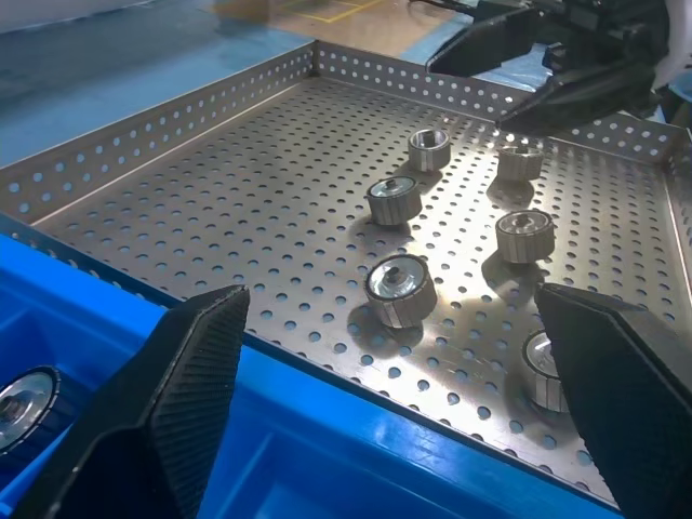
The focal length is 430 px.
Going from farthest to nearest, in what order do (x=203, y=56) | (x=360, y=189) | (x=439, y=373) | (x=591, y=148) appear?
(x=203, y=56) → (x=591, y=148) → (x=360, y=189) → (x=439, y=373)

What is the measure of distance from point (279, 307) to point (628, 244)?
25.1 centimetres

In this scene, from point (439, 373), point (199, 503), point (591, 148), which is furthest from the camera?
point (591, 148)

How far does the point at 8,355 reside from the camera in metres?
0.159

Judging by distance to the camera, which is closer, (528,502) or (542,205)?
(528,502)

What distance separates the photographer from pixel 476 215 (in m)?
0.317

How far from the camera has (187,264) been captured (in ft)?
0.829

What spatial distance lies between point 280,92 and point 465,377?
0.380 metres

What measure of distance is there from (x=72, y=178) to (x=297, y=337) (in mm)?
198

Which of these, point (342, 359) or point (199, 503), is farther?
point (342, 359)

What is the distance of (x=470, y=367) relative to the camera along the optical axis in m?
0.213

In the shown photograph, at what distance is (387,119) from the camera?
440 millimetres

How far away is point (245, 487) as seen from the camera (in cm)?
12.7

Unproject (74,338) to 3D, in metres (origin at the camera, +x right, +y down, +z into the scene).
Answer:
(-0.102, 0.029, 0.158)

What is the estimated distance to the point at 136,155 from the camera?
0.327m

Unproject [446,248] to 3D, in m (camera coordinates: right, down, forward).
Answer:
(0.067, -0.008, 0.284)

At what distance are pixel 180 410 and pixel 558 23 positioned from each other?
0.898 feet

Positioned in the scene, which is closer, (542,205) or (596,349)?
(596,349)

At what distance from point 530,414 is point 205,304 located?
170 mm

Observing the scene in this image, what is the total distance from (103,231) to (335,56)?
350 mm

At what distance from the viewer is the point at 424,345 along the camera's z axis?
0.222 metres

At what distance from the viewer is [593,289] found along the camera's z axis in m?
0.265

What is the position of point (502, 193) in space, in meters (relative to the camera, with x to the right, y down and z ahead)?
(0.128, -0.055, 0.345)
